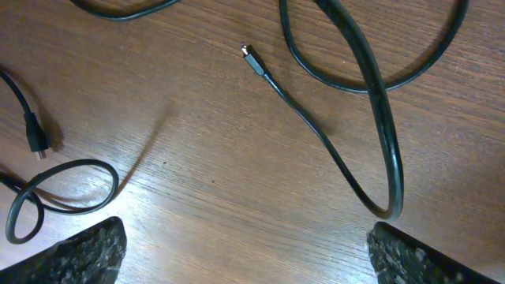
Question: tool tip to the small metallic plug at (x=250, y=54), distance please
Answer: 16 cm

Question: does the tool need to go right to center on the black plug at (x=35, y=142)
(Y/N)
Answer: N

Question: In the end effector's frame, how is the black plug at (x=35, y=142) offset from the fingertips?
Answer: left 24 cm, down 5 cm, forward 18 cm

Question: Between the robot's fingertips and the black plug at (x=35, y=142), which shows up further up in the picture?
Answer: the black plug at (x=35, y=142)

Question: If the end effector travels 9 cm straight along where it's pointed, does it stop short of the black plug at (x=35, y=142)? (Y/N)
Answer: Y

